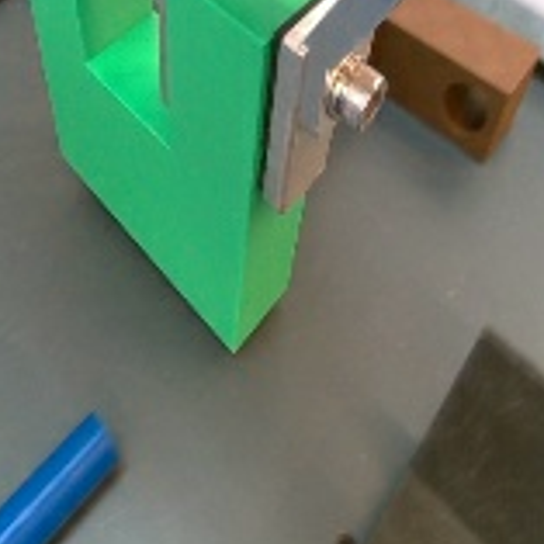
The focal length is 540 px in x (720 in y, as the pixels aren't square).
How far into the scene is the spot at (427,317), counting from the camera? 211 mm
Quick one: the spot at (60,143) or the spot at (462,490), which is farther out from the camera? the spot at (60,143)
Please tell me the depth of the spot at (466,538) as seen from the camera. 169 mm
Report the depth value at the spot at (251,497). 174 mm
Where along the depth axis is the spot at (188,427), counting from the camera? 182 mm
